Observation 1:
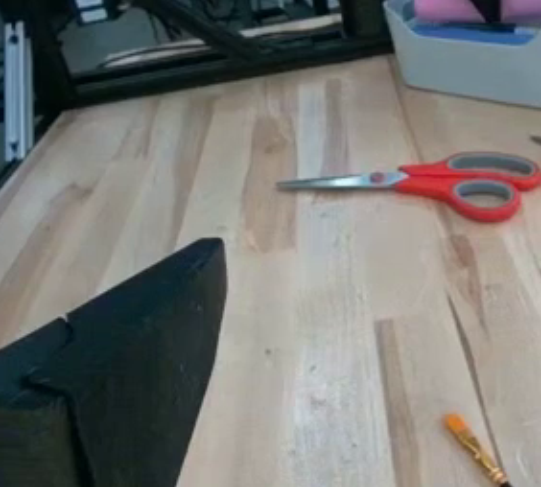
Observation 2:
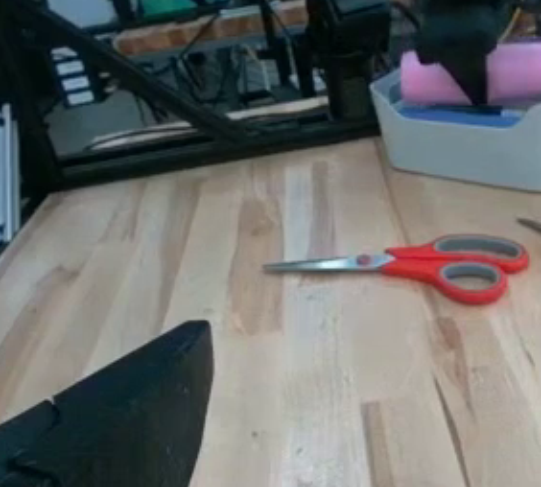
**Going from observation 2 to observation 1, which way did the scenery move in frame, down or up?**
up

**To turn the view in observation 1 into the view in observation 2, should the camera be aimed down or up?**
up

